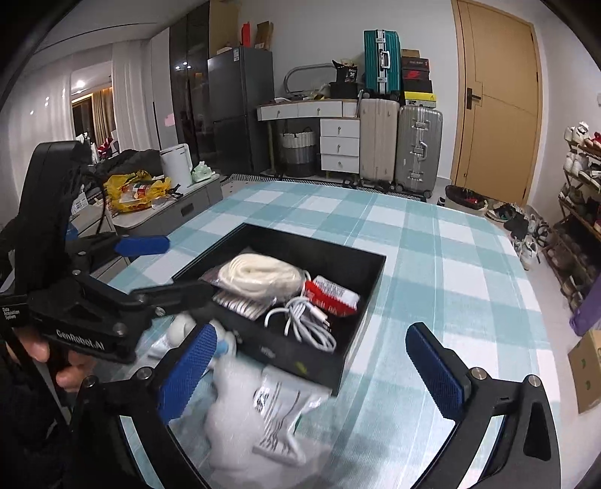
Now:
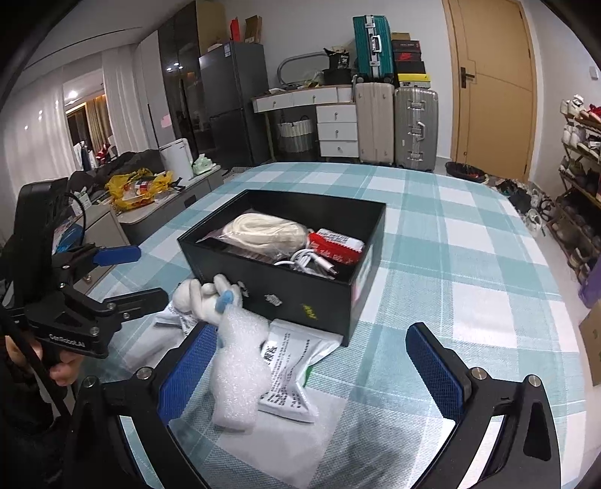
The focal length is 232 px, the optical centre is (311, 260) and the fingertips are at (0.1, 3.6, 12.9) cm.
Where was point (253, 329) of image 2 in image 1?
[247, 378]
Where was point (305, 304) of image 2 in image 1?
[297, 361]
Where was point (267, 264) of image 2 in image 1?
[262, 321]
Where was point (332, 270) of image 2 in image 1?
[326, 321]
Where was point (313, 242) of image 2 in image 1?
[309, 290]
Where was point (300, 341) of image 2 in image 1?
[292, 391]
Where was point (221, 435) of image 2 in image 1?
[215, 471]
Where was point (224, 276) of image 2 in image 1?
[219, 322]
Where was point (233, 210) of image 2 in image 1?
[229, 247]
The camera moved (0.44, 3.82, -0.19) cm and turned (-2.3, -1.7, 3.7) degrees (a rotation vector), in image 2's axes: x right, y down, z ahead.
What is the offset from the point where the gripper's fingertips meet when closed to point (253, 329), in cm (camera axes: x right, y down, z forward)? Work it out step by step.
Match in image 1: (247, 378)
Lens distortion: too large to triangulate
Estimated depth ≈ 16.8 cm
Right of the camera ≈ -4.5 cm
Down from the camera ≈ 5.2 cm
From the fingertips = (right, down, depth) - fingertips = (-4.5, 5.2, 16.8) - (0.1, 3.6, 12.9) = (-4.6, 1.6, 3.9) cm
Is that point where the fingertips would close? no
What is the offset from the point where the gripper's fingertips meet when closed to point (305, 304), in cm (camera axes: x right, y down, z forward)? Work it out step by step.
Match in image 1: (297, 361)
Lens distortion: too large to triangulate
Estimated depth ≈ 17.0 cm
Right of the camera = (x - centre x) × depth / focal length = (305 - 311) × 17.0 / 232 = -0.4 cm
Down from the camera = (y - centre y) × depth / focal length = (304 - 260) × 17.0 / 232 = 3.2 cm
From the fingertips = (right, down, depth) - fingertips = (-0.4, 3.2, 17.0) - (0.1, 3.6, 12.9) = (-0.5, -0.4, 4.1) cm
Is that point where the fingertips would close? no
